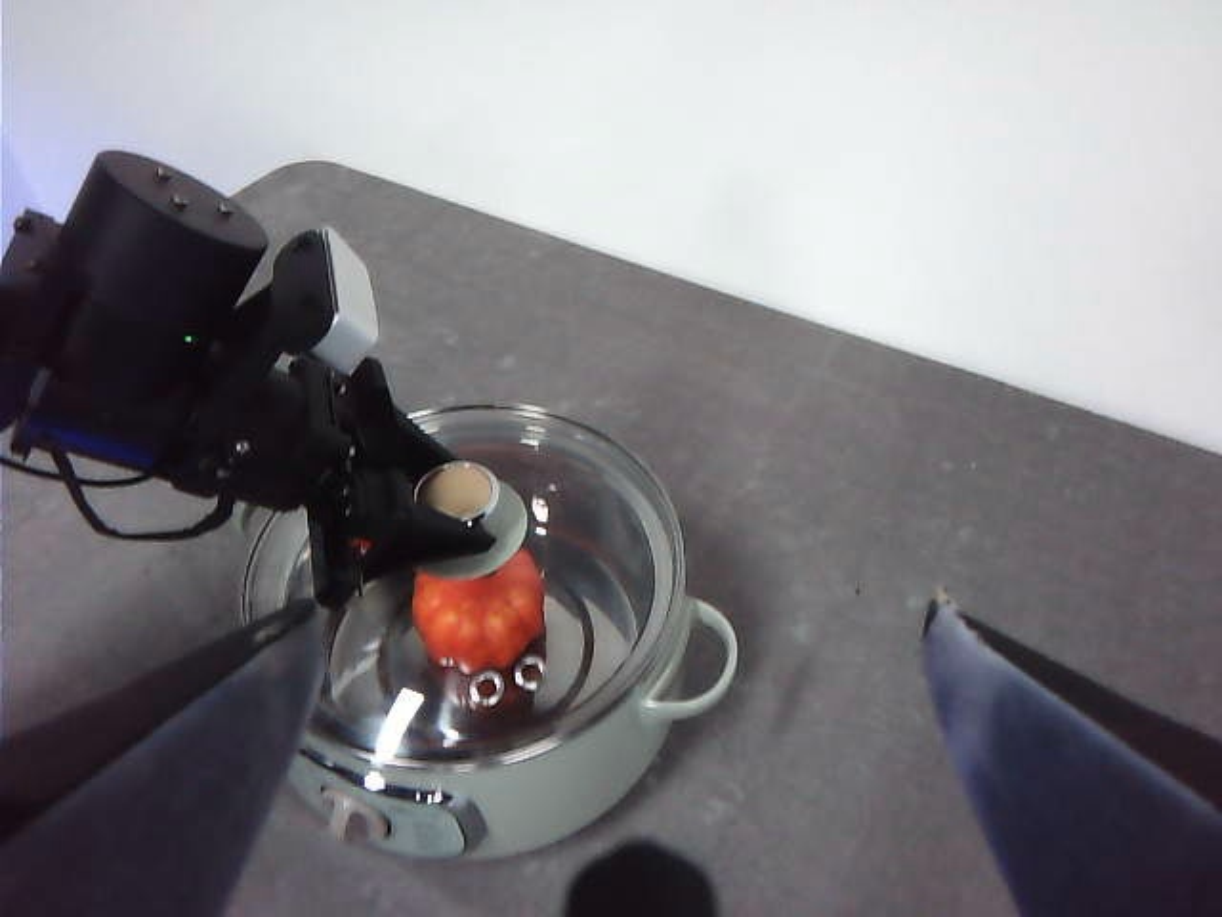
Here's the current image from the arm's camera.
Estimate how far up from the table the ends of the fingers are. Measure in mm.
411 mm
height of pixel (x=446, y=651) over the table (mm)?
84 mm
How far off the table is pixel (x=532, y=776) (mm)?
117 mm
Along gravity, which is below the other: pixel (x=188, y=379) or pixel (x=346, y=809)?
Pixel (x=346, y=809)
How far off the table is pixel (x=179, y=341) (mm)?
317 mm
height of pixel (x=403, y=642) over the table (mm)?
22 mm
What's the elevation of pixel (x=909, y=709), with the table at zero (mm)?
0 mm
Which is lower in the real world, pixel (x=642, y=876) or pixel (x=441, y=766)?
Pixel (x=642, y=876)
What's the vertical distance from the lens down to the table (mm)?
527 mm
